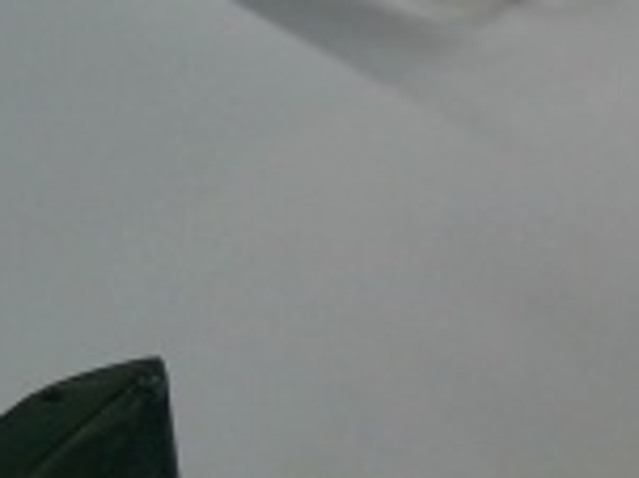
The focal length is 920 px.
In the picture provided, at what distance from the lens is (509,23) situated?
289 mm

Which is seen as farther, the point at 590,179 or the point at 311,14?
the point at 311,14

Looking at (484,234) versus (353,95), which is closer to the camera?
(484,234)

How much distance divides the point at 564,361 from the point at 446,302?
0.03 meters

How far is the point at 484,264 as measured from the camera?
223mm

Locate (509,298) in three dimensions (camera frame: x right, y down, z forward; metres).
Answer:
(0.045, 0.014, 0.216)

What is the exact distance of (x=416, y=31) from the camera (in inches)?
11.47

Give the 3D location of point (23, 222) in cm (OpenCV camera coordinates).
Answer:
(-7.0, -0.3, 25.0)

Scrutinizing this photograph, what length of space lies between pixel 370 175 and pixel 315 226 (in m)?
0.02

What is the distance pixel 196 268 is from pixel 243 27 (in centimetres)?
9.7

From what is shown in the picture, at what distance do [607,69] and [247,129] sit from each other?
0.11 m

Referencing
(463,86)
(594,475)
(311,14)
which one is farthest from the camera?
(311,14)

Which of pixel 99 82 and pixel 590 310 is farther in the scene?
pixel 99 82

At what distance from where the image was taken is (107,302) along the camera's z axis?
0.751 ft

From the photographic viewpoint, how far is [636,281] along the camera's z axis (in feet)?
0.70

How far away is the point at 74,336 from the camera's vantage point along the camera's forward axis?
22.3 centimetres

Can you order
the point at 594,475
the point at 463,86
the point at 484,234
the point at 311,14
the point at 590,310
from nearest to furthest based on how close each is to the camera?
the point at 594,475 → the point at 590,310 → the point at 484,234 → the point at 463,86 → the point at 311,14

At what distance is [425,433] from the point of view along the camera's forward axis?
0.19 meters

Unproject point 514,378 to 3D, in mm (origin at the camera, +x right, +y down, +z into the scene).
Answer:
(43, 31, 200)

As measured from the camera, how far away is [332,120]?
266 millimetres

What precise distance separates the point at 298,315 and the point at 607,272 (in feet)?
0.24

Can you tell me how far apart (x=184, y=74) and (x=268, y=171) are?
50 millimetres

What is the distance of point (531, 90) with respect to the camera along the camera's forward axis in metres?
0.27
